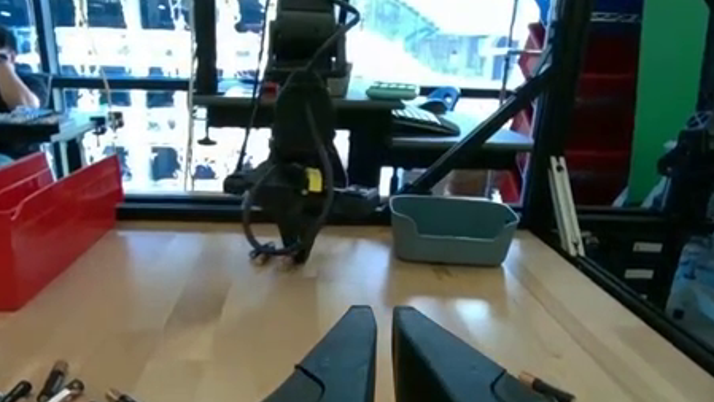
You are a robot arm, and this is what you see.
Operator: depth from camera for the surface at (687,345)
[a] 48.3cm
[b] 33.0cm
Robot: a
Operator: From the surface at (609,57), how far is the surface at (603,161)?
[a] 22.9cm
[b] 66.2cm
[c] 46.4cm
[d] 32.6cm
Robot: c
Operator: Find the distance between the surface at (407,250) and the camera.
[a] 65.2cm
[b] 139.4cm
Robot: a
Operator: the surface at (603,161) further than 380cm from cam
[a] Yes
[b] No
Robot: b
